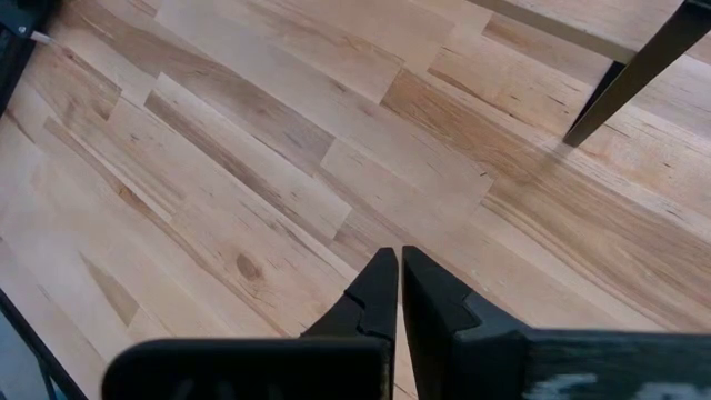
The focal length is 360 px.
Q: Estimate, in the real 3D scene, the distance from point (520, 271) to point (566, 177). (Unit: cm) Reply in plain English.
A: I get 7.8 cm.
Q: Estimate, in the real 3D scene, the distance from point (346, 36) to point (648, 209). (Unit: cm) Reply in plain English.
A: I get 28.0 cm.
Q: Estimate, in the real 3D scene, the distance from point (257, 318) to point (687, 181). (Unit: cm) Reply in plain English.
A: I get 36.1 cm.
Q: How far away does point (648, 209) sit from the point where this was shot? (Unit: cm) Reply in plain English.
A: About 25.0 cm from the camera.
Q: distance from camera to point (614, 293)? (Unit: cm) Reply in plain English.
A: It's about 25.3 cm away.
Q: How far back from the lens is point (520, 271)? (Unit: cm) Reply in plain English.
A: Estimated at 27.4 cm.
